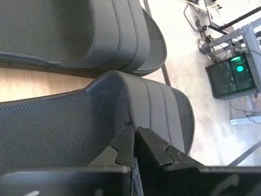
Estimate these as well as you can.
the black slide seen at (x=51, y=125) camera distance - 10.9 centimetres.
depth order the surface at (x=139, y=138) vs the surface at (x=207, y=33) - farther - The surface at (x=207, y=33).
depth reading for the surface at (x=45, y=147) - 10.5 centimetres.
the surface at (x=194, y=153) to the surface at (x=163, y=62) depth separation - 165.9 centimetres.
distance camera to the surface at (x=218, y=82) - 231.2 centimetres.
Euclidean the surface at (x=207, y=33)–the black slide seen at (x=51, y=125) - 294.3 centimetres.
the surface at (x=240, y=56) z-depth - 215.9 centimetres.
